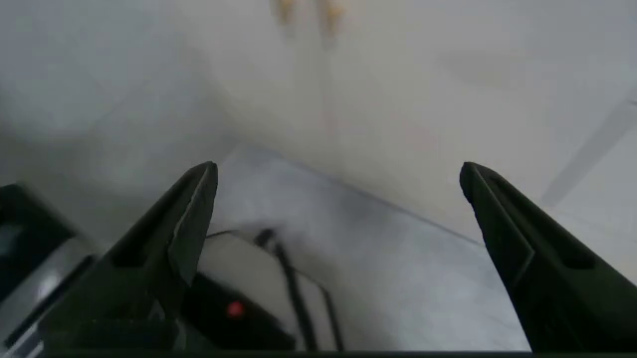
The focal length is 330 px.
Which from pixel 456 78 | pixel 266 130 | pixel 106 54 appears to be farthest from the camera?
pixel 266 130

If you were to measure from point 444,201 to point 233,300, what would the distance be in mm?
511

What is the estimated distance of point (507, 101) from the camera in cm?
46.1

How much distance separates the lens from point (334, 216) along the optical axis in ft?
2.921

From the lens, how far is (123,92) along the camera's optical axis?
2.425ft

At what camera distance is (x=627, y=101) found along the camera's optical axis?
0.382 metres

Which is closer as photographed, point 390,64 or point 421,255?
point 390,64

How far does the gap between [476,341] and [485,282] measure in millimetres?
129

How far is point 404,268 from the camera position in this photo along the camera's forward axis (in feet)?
2.587

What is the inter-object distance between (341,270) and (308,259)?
9.3cm

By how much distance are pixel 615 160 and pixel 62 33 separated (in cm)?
93.6

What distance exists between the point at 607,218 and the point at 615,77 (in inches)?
12.38

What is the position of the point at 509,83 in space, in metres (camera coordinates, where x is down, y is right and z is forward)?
(-0.126, 0.258, 0.434)

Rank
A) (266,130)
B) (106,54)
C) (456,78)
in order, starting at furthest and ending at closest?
(266,130)
(106,54)
(456,78)

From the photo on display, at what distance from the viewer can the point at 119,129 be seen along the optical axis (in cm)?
76.6

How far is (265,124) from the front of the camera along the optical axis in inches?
34.45

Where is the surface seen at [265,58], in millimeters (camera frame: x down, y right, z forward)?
(-233, -100, 636)

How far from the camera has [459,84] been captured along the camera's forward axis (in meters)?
0.473

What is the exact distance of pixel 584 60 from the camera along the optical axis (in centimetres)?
36.6

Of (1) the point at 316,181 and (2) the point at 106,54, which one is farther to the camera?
(1) the point at 316,181

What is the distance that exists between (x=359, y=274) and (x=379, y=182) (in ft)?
0.773

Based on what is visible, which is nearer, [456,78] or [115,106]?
[456,78]

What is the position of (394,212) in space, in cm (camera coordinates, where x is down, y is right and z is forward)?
(9.3, 20.7, 86.7)
